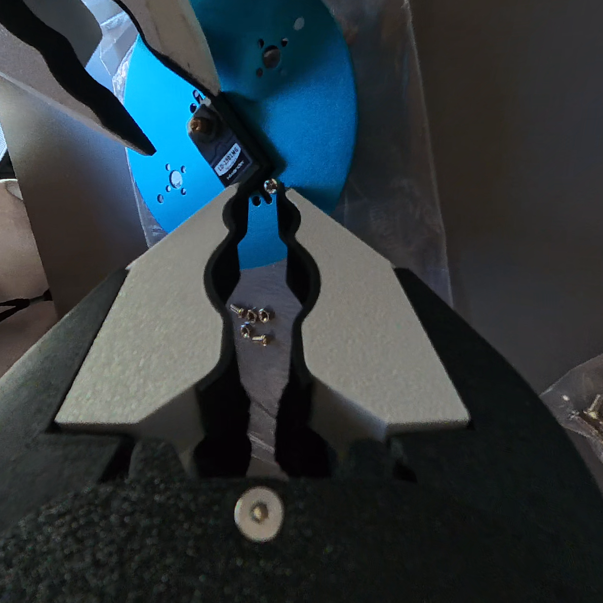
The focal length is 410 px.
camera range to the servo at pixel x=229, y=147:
0.15 m
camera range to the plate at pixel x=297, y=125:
0.14 m
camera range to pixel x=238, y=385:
0.24 m
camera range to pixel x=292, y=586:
0.05 m
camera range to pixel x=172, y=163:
0.17 m
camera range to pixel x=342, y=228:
0.11 m
